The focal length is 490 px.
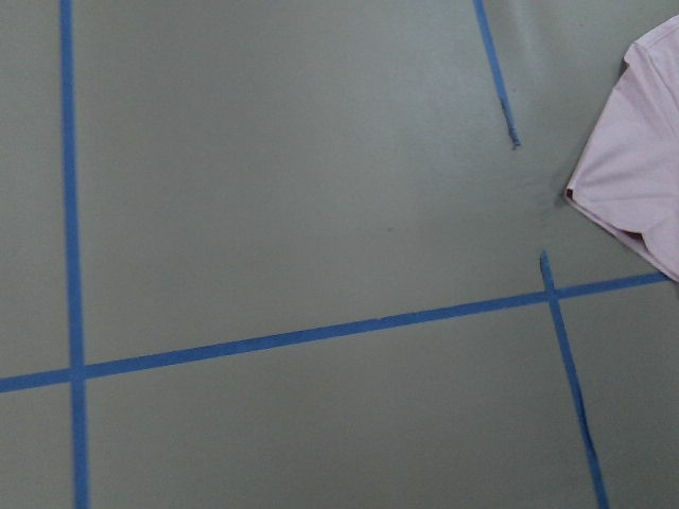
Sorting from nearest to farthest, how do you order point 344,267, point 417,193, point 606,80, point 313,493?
point 313,493 → point 344,267 → point 417,193 → point 606,80

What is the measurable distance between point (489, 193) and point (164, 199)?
0.29 metres

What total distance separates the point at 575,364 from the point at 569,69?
0.31 metres

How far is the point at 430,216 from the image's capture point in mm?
453

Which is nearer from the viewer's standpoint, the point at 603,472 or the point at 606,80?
the point at 603,472

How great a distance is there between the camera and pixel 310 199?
434 millimetres

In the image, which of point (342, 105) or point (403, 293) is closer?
point (403, 293)

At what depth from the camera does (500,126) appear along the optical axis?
0.49m

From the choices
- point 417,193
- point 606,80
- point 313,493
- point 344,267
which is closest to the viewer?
point 313,493

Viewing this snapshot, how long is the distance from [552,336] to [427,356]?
0.12 metres

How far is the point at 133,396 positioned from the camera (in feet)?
1.22

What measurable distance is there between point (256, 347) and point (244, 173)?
0.491 ft

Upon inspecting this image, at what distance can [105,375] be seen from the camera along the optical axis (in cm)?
37.0

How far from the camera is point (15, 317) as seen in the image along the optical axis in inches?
14.46

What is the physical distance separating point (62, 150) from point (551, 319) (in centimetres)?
44.7

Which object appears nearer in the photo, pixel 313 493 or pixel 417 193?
pixel 313 493

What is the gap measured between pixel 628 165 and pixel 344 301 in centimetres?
33.6

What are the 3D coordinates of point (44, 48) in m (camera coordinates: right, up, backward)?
(-0.253, 0.179, -0.420)

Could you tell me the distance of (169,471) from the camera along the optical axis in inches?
14.30

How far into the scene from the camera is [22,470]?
1.133 ft

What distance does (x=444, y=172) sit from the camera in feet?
1.53

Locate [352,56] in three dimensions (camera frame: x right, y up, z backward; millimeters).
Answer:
(12, 194, -477)

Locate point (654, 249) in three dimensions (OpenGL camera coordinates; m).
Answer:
(0.314, 0.008, -0.491)
